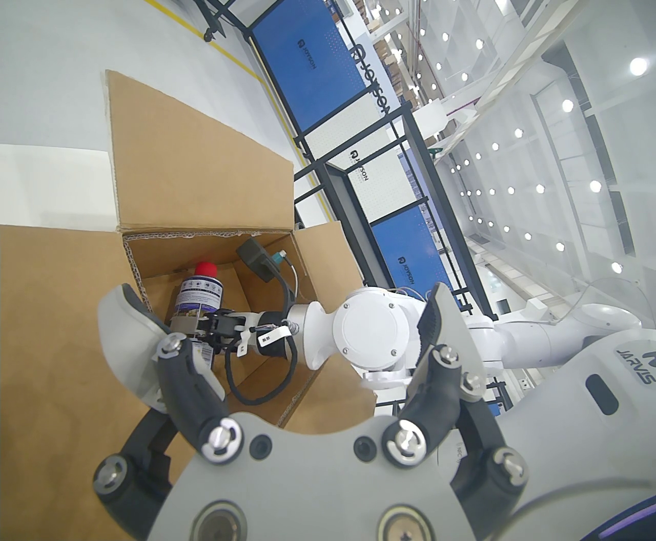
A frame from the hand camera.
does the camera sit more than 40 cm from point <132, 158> no
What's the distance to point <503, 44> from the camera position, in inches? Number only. 131.9
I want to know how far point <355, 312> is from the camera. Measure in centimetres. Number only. 24.2
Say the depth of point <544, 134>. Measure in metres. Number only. 3.744
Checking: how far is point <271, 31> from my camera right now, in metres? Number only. 2.774
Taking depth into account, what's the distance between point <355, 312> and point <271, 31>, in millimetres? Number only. 3932
